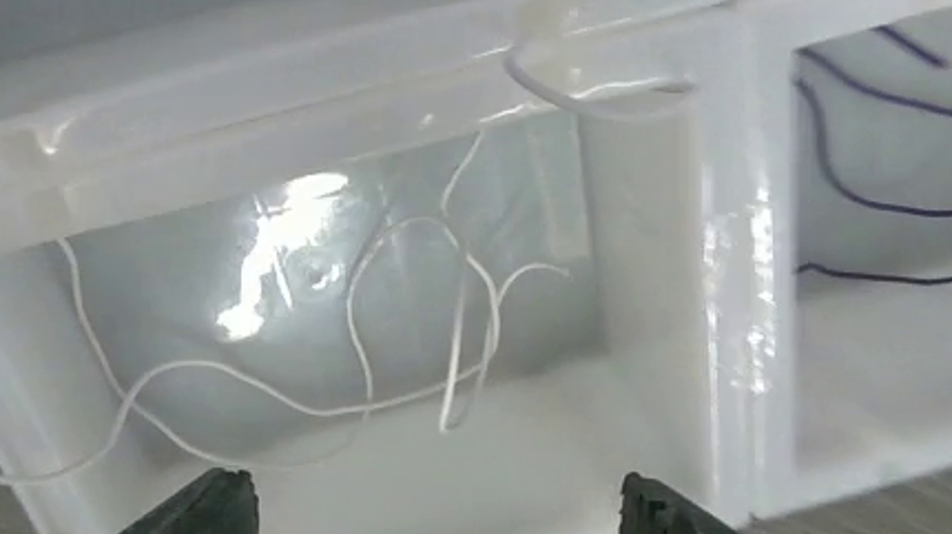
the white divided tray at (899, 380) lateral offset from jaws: right by 12.3 cm
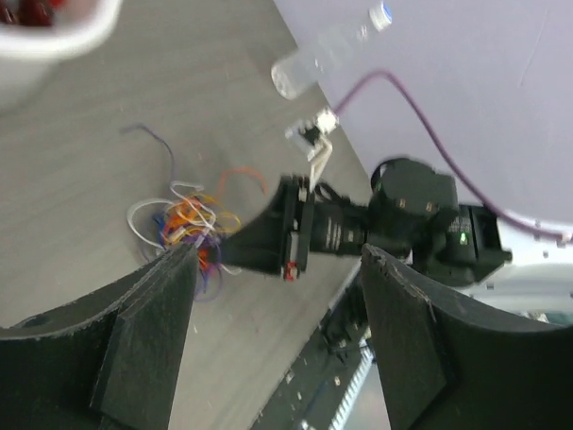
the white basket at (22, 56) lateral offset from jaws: left by 15.4 cm
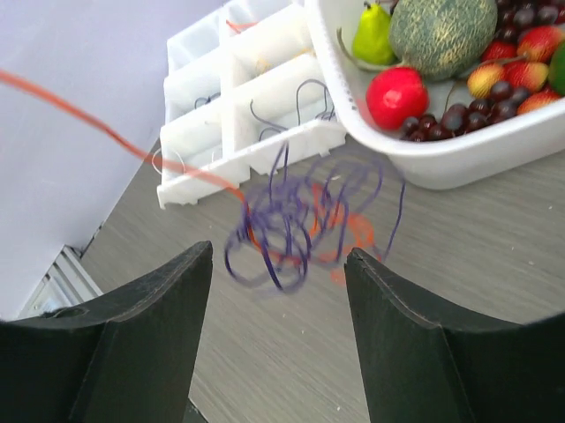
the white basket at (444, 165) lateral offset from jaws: right by 15.3 cm
